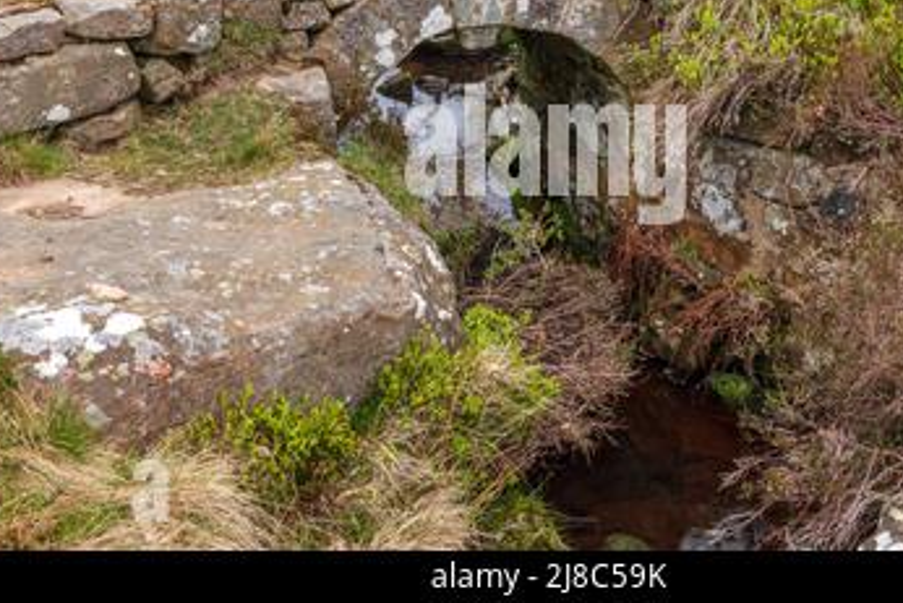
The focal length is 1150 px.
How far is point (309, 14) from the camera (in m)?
7.992
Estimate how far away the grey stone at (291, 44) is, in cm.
799.6
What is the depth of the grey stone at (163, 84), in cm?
746.5
